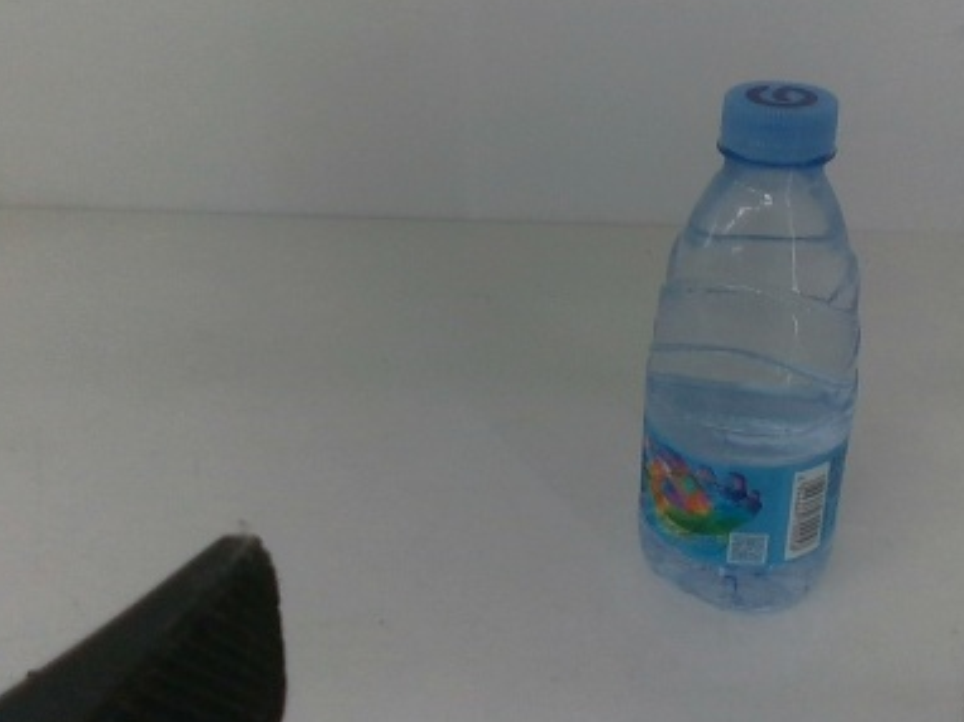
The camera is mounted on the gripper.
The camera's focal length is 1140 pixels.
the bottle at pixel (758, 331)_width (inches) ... 2.4
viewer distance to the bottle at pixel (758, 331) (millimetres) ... 327
